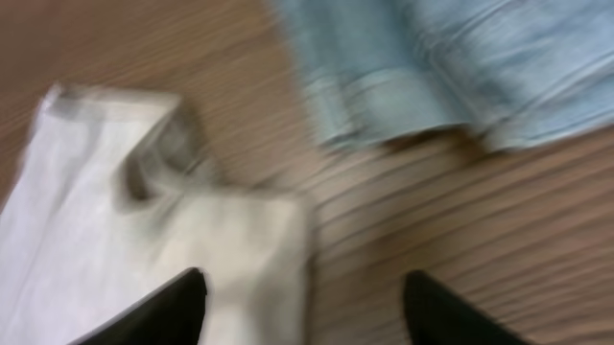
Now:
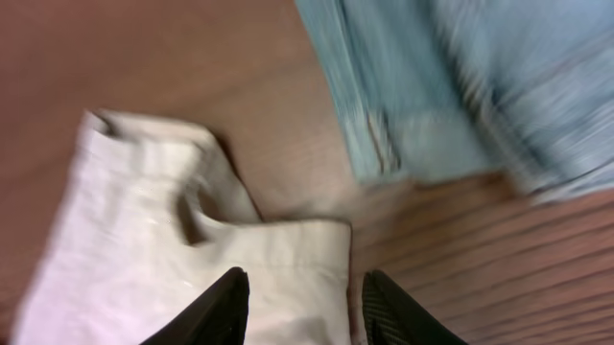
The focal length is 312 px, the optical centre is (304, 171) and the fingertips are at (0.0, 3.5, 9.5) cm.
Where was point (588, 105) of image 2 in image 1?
[529, 37]
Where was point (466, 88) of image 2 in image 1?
[417, 40]
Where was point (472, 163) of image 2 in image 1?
[431, 119]
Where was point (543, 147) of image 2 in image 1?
[490, 81]
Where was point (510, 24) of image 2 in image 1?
out of view
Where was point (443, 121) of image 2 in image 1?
[399, 79]
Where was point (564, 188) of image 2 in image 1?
[515, 120]
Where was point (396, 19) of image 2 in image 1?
out of view
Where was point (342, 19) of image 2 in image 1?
out of view
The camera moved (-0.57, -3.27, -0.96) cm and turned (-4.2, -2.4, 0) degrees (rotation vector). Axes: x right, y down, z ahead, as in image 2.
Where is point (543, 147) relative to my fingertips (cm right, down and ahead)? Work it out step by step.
Same point in image 1: (490, 81)
Lens distortion: small
With the camera's turn undone = (490, 81) rotated by (4.2, 2.4, 0) degrees = (513, 53)
Parallax in y = 53 - 147 = -94 px
Pixels from centre = 53 - 171 = -118 px
Depth = (focal length * move down - pixels from centre * move ahead) / parallax = (312 * (-3.27) - (-118) * (-0.96)) / (-94) = (-1020.24 - 113.28) / (-94) = -1133.52 / (-94) = 12.1 cm
Right of the camera = (x - centre x) * depth / focal length = (543 - 304) * 12.1 / 312 = 9.3 cm
Down from the camera = (y - centre y) * depth / focal length = (147 - 171) * 12.1 / 312 = -0.9 cm
Offset = (right, down, depth) - fingertips = (9.3, -0.9, 12.1) - (0.0, 3.5, 9.5) = (9.3, -4.4, 2.6) cm
Would the fingertips close on that exact spot? no
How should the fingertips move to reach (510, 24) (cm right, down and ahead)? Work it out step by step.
Same point in image 1: out of view, so can't triangulate
Depth by eye ≈ 11.6 cm
Right of the camera = (x - centre x) * depth / focal length = (510 - 304) * 11.6 / 312 = 7.7 cm
Down from the camera = (y - centre y) * depth / focal length = (24 - 171) * 11.6 / 312 = -5.5 cm
Offset = (right, down, depth) - fingertips = (7.7, -5.5, 11.6) - (0.0, 3.5, 9.5) = (7.7, -9.0, 2.1) cm
Would the fingertips close on that exact spot? no
